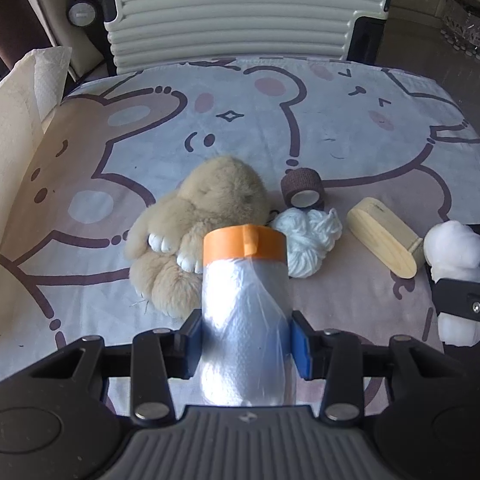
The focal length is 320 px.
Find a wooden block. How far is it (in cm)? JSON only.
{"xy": [378, 228], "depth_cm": 29.4}
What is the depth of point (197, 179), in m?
0.269
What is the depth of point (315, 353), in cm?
10.4
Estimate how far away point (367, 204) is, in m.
0.303
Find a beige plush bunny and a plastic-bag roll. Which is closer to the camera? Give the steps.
Beige plush bunny: pixel (222, 193), depth ≈ 26.4 cm
Plastic-bag roll: pixel (246, 300), depth ≈ 13.1 cm
Comparison: 13.1 < 26.4
Closer to the camera: plastic-bag roll
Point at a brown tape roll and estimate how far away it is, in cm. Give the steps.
Location: (301, 185)
Opposite edges: (281, 187), (323, 189)
Size in the image = √((323 − 281)² + (189 − 187)²) = 42 px
Real size ≈ 4.4 cm
Depth = focal length × real size ÷ size in the image = 320 × 4.4 ÷ 42 = 33.5 cm
